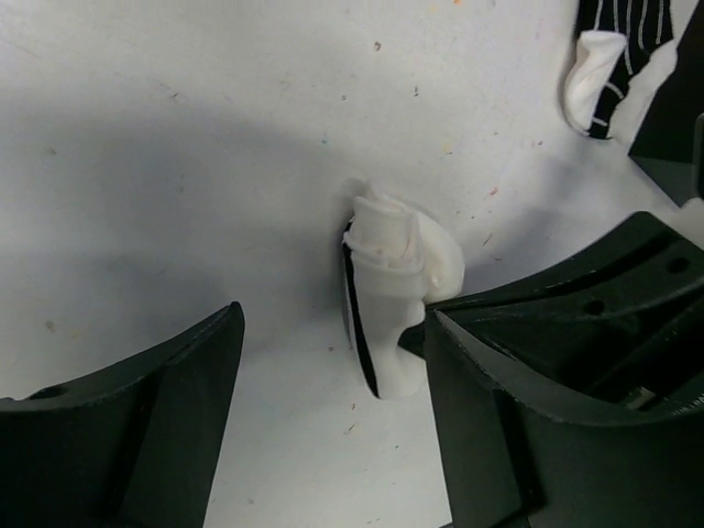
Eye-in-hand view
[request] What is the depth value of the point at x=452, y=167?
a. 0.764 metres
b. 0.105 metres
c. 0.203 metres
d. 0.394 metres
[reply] c.
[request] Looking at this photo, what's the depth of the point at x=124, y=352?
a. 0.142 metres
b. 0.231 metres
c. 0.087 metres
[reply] a.
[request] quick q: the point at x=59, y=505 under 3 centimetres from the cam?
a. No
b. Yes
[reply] a.
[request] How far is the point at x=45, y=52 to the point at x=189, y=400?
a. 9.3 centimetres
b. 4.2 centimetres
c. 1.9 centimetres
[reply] a.
